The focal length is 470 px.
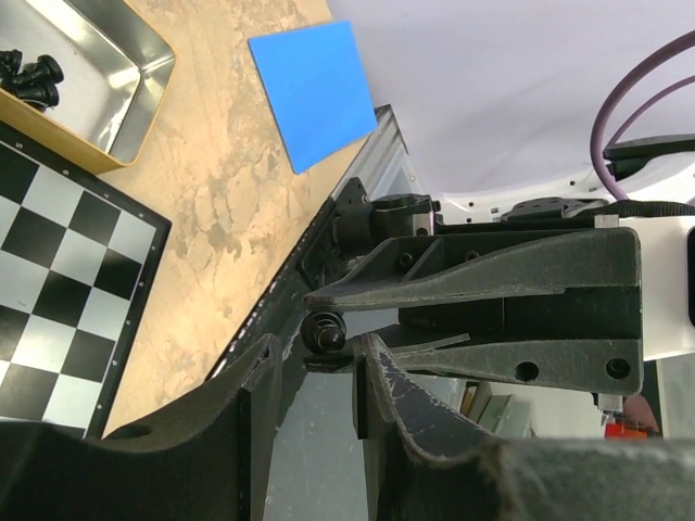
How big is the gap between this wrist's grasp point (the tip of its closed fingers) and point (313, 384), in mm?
435

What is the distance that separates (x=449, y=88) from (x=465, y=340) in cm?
66.2

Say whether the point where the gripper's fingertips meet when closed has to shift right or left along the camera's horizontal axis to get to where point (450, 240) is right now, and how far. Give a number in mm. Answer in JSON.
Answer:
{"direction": "right", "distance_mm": 53}

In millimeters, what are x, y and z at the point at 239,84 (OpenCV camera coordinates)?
(-117, -191, 506)

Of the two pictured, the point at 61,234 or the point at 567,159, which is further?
the point at 567,159

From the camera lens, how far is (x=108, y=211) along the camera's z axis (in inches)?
13.76

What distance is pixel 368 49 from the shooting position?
29.52 inches

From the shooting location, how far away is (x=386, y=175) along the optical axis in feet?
2.557

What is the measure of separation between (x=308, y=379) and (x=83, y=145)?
0.355 m

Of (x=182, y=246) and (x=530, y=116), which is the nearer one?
(x=182, y=246)

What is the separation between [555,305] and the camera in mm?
181

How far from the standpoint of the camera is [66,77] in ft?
1.129

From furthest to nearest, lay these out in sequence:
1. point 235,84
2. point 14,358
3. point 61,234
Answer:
1. point 235,84
2. point 61,234
3. point 14,358

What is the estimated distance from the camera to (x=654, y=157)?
0.458m

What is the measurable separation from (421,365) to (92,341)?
26.8cm

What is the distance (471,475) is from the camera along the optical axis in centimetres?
3.6

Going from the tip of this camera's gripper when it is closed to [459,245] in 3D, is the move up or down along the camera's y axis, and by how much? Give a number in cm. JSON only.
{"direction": "up", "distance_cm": 3.3}

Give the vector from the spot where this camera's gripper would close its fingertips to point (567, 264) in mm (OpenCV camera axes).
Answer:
(88, -25, 23)

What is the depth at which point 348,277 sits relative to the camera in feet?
0.598

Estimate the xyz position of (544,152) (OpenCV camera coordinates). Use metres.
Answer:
(0.320, -0.175, 0.757)

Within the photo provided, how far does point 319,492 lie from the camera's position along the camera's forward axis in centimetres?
55.9

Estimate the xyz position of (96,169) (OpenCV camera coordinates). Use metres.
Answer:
(-0.184, -0.066, 0.340)

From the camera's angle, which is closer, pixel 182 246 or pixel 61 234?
pixel 61 234

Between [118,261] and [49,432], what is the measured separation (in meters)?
0.354

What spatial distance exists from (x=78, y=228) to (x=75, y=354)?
88 millimetres

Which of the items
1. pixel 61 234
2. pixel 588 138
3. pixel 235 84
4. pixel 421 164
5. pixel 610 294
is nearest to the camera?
pixel 610 294

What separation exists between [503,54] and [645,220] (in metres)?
0.587
